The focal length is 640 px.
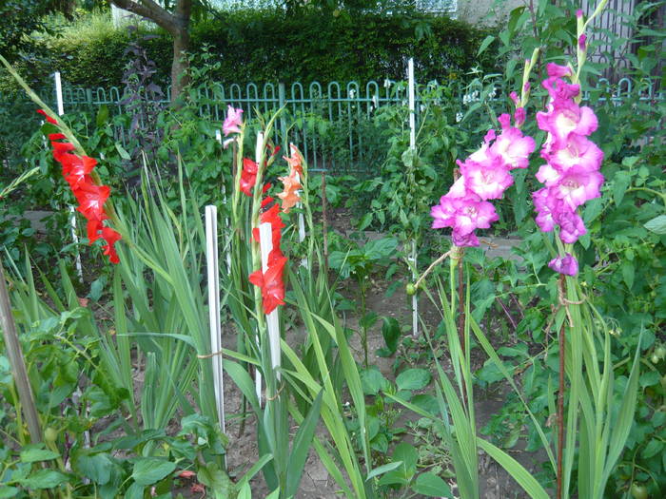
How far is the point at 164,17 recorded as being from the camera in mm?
5270

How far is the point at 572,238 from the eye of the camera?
101 cm

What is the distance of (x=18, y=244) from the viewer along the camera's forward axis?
338cm

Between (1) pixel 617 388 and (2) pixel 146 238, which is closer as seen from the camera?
(1) pixel 617 388

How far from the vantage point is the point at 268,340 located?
1.40m

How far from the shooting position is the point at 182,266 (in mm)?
1606

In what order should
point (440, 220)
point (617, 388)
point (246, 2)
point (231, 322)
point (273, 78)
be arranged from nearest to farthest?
point (440, 220)
point (617, 388)
point (231, 322)
point (273, 78)
point (246, 2)

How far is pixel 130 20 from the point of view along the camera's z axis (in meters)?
12.2

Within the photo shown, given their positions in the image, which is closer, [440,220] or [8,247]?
[440,220]

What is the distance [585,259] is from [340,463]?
3.09 ft

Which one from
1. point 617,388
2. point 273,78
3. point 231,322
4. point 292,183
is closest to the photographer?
point 617,388

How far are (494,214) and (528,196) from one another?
1594 mm

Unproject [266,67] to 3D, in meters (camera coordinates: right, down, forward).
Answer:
(-0.93, -2.56, 9.07)

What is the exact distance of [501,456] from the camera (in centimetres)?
122

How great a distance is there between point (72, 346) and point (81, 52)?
10.6 metres

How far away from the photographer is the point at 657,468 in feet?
4.88

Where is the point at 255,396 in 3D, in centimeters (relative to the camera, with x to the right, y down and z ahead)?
(-18, 34, 147)

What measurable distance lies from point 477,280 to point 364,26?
7.06 meters

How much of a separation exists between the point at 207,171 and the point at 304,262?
2.44 feet

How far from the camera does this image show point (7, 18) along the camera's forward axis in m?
6.56

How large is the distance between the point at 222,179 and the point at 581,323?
2.20 meters

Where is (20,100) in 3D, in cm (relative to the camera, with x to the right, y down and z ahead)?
(-329, -157, 679)

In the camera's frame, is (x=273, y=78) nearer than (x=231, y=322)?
No
